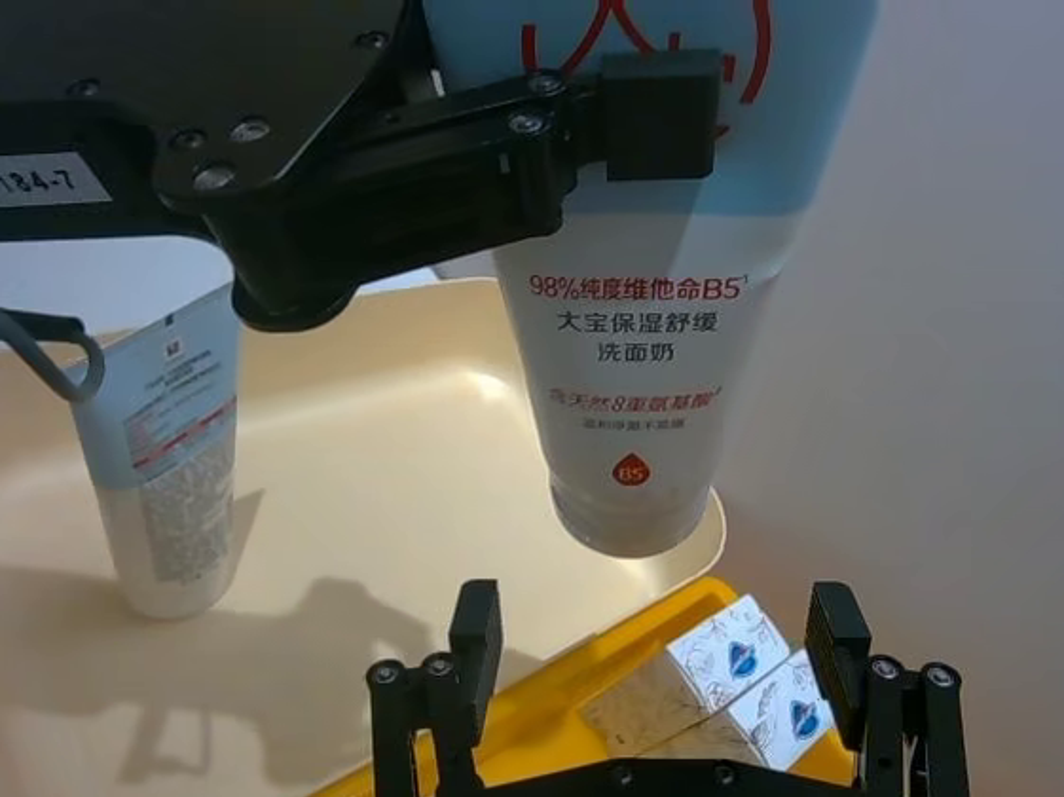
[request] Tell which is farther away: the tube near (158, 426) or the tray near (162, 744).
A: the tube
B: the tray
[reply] B
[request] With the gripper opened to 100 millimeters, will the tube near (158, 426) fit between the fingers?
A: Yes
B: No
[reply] A
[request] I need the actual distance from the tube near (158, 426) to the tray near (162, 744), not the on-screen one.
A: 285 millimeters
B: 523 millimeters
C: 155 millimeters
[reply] C
